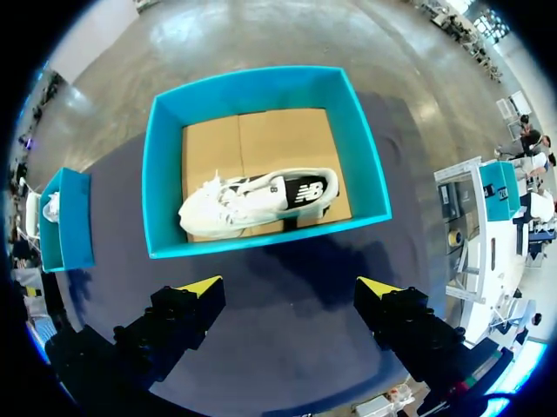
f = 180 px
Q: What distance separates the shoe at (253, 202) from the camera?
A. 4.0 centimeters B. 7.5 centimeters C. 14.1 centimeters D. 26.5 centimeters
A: D
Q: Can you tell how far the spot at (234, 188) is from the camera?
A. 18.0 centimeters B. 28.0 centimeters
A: B
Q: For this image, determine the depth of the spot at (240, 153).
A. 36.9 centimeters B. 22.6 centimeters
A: A
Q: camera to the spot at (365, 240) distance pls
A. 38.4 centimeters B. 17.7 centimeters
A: A
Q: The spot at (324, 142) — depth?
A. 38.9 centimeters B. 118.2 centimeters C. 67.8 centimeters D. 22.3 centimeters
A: A
